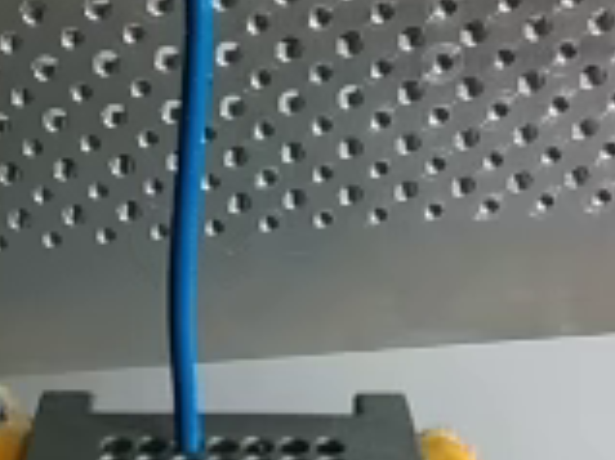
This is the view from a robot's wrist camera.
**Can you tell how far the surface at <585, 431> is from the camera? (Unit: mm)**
Around 684 millimeters.

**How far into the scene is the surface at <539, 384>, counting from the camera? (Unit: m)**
Around 0.664 meters.

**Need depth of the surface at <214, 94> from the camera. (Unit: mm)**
Around 393 millimeters.

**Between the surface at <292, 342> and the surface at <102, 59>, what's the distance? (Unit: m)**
Around 0.143 meters.

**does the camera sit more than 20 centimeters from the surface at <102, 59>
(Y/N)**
Y.

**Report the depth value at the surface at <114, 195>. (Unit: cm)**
Around 41.4 centimeters.

